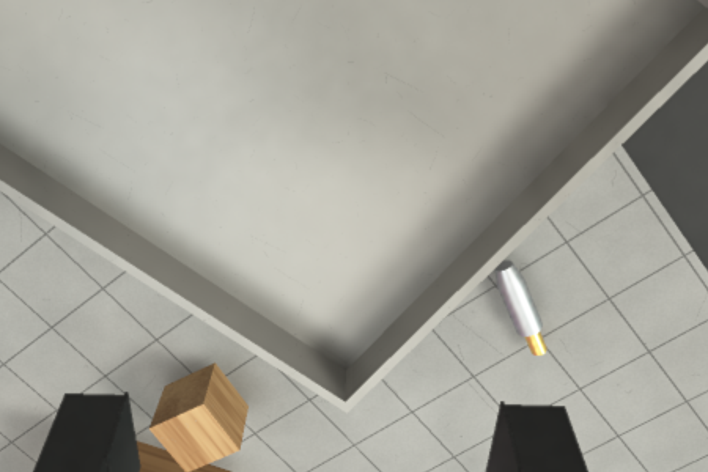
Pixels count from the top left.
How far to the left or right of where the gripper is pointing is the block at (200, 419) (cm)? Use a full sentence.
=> The horizontal offset in the image from the tool tip to the block at (200, 419) is 4 centimeters to the left.
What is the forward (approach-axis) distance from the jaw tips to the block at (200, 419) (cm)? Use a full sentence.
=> The forward distance from the fingertips along the tool axis to the block at (200, 419) is 7 centimeters.
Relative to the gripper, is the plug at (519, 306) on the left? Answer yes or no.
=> No
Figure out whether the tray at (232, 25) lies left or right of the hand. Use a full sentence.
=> In this image, the tray at (232, 25) sits on the gripper's left.
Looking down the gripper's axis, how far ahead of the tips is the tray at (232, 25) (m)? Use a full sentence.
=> Only counting the approach direction, the tray at (232, 25) is forward of the fingertip plane by 0.10 meters.
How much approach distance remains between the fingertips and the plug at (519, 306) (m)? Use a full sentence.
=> The along-axis distance from the fingertips to the plug at (519, 306) works out to 0.08 meters.
